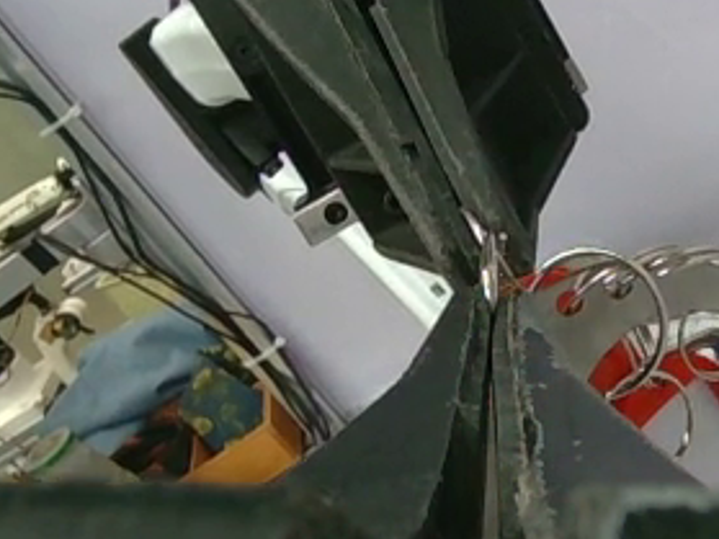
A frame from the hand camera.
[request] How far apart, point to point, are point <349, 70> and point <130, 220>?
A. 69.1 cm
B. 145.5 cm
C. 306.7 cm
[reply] A
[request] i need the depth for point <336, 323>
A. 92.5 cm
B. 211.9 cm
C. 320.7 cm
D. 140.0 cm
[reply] A
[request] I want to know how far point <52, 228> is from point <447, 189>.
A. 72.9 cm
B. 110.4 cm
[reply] A
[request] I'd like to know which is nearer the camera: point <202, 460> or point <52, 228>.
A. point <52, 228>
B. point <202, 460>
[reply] A
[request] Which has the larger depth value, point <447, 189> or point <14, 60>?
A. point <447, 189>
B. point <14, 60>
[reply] B
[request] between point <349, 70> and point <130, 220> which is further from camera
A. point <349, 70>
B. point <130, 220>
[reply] B
